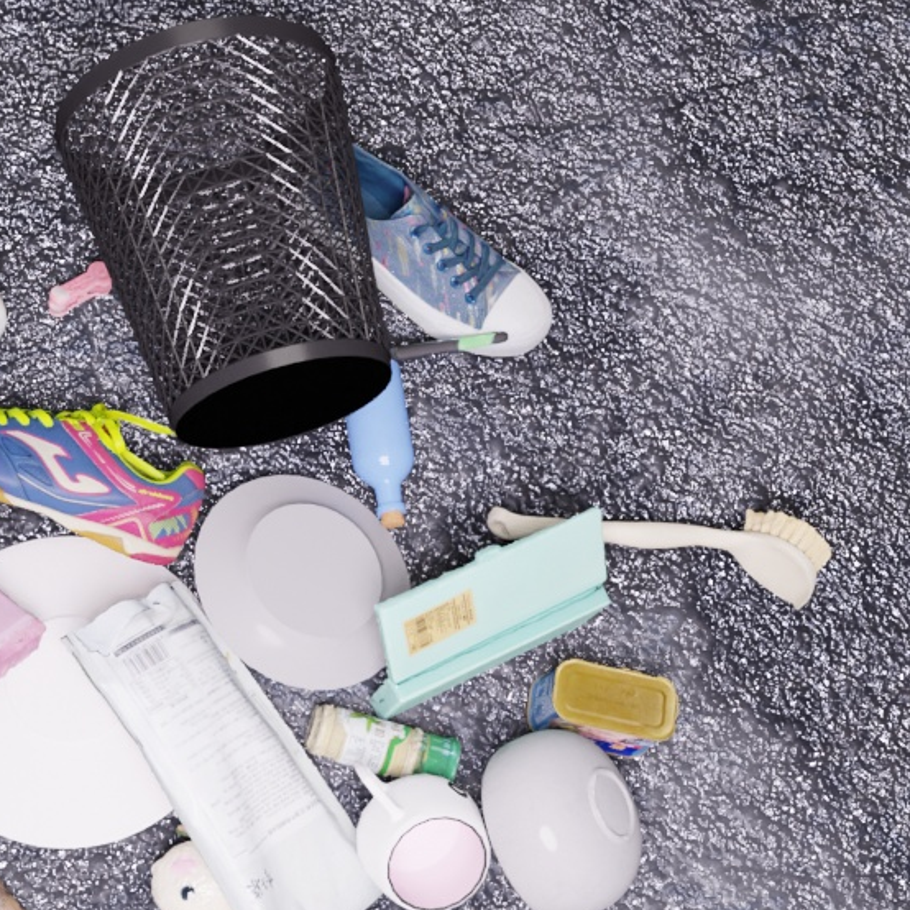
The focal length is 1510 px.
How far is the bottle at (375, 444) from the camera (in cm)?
115.9
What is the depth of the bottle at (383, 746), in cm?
109.0
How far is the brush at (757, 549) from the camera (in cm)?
117.8
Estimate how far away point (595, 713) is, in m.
1.09
